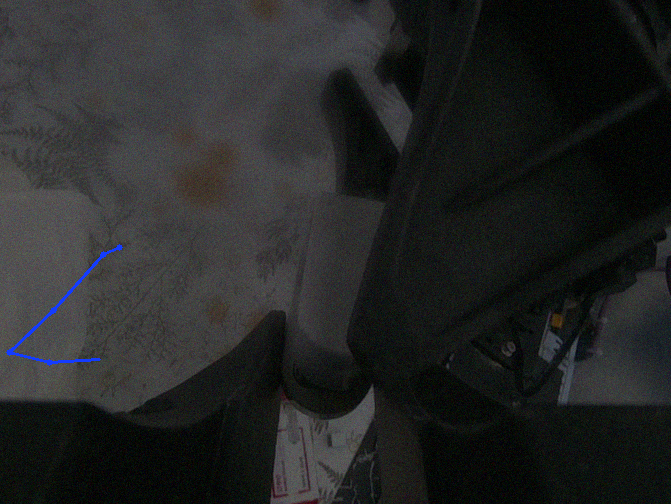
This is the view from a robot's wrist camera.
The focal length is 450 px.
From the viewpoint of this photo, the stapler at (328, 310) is 11.1 cm away.
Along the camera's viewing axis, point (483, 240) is 8.8 cm out.
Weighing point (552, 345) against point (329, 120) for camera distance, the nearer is point (329, 120).
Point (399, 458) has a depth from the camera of 7.5 cm.
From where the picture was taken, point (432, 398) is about 7.8 cm away.
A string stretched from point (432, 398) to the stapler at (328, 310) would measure 4.0 cm.
